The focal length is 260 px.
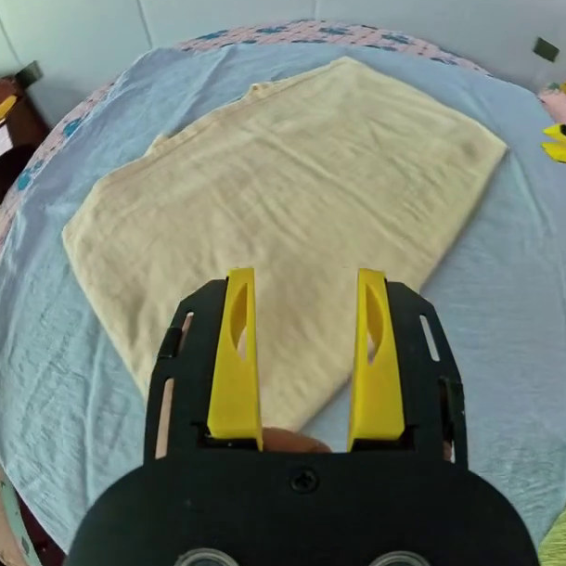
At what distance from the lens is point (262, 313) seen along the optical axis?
23.1 centimetres

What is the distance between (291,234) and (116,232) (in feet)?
0.673

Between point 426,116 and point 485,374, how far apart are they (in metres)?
0.382

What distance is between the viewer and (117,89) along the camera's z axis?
0.434 metres

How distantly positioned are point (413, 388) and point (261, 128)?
367 mm

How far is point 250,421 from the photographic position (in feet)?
0.210

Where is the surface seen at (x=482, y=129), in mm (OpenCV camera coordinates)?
(323, -253, 305)

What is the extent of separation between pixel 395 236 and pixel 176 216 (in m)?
0.240

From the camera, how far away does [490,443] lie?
0.575ft

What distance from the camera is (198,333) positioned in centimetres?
8.8

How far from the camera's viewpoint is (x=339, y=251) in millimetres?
253

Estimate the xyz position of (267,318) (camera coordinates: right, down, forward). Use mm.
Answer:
(-14, 31, 229)

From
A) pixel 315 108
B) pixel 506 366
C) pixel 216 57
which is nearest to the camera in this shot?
pixel 506 366

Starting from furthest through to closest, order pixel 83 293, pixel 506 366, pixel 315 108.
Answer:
pixel 315 108 → pixel 83 293 → pixel 506 366

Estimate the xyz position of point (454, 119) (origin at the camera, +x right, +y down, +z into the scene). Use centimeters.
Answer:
(27.5, -26.8, 31.8)

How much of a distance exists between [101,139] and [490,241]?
64.6 centimetres

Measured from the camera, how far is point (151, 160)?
1.003 ft

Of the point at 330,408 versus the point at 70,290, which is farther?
the point at 70,290

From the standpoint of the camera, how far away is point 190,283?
24.7 centimetres

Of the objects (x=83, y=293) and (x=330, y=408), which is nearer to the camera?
(x=330, y=408)

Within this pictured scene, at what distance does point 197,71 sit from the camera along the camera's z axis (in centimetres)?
45.1

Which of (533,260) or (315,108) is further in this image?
(315,108)

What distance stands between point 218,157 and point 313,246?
177 millimetres
